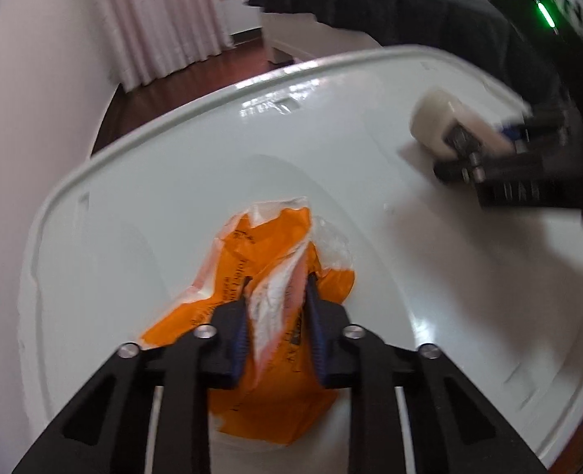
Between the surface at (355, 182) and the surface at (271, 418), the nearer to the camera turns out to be the surface at (271, 418).
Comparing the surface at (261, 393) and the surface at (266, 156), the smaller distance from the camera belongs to the surface at (261, 393).
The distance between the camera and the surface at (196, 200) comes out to 165 millimetres.
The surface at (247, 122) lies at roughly 208 millimetres from the camera.
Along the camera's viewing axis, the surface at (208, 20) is 1109 millimetres out.
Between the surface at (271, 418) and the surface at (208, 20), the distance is 1853 millimetres.
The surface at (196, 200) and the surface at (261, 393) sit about 131 millimetres from each other.
